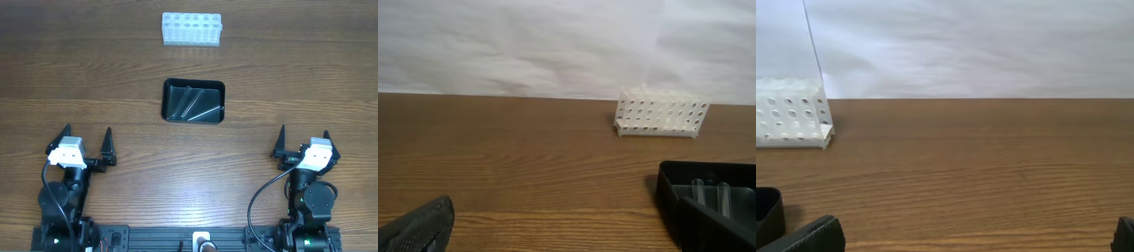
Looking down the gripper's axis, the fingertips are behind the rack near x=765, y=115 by 29.8cm.
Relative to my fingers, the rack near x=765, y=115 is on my left.
